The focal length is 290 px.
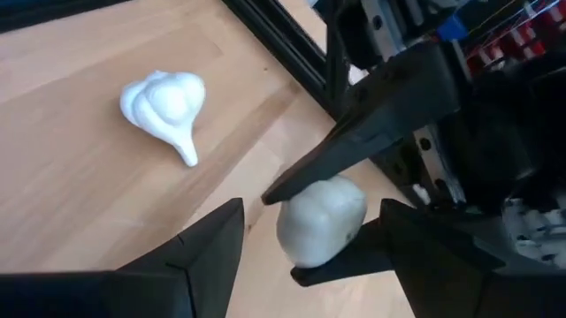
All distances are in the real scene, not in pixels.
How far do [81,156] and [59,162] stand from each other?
13 mm

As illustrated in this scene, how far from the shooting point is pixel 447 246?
0.231 feet

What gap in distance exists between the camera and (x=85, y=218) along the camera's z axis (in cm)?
18.4

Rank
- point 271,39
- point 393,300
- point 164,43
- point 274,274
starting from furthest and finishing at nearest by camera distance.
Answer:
point 271,39 → point 393,300 → point 164,43 → point 274,274

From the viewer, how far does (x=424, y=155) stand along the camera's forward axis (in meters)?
0.134

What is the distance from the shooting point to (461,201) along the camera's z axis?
0.425ft

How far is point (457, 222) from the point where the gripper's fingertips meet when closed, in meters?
0.062

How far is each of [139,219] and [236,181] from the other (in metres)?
0.088

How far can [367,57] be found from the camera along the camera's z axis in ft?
0.520

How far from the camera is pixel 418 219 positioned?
0.087m

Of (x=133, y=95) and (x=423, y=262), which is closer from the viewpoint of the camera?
(x=423, y=262)

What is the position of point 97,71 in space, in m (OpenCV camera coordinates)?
(-0.148, -0.071, 0.228)

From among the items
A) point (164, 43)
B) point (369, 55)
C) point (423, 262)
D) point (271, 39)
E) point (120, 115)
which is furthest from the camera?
point (271, 39)

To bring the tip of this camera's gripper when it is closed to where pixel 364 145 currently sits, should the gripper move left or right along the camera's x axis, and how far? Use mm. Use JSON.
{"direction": "right", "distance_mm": 20}

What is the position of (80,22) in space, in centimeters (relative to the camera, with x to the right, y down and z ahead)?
(-16.8, -11.4, 23.6)

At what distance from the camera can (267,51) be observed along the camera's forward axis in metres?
0.374

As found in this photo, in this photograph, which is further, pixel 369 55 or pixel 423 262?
pixel 369 55

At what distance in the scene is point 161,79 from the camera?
0.662ft

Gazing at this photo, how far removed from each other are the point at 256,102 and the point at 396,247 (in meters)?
0.259

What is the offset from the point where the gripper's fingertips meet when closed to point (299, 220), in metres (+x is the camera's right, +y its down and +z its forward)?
(-0.005, 0.002, -0.010)

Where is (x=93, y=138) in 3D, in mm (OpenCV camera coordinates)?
(-137, -16, 206)

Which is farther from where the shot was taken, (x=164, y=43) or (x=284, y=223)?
(x=164, y=43)

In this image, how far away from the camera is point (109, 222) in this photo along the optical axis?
19.1 cm

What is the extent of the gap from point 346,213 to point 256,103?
0.240 metres

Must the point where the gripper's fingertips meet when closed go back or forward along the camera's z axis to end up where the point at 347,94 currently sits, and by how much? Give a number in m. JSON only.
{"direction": "forward", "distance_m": 0.038}

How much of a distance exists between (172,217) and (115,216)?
0.038m

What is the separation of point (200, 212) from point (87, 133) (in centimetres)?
9.9
